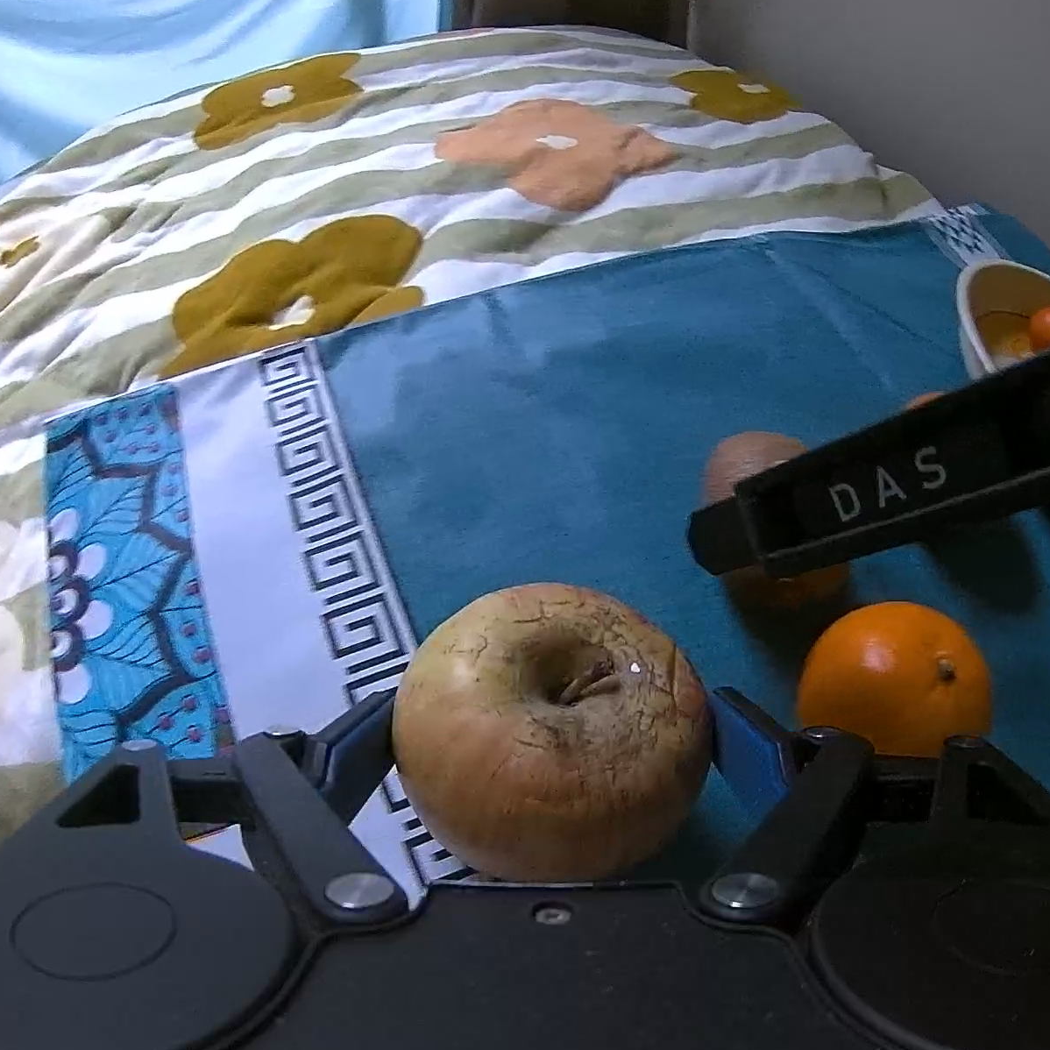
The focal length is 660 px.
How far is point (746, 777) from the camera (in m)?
0.111
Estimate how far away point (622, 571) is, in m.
0.221
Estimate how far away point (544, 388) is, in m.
0.258
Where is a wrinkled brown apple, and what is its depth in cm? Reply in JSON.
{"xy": [552, 727], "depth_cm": 11.4}
